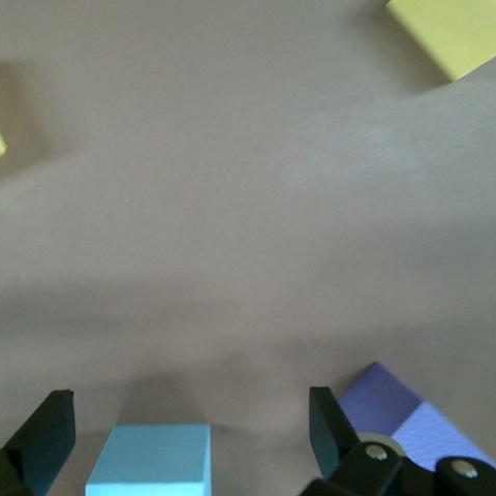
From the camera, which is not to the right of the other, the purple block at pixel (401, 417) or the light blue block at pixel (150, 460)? the light blue block
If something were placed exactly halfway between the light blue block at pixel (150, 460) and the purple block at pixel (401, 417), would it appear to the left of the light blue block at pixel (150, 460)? no
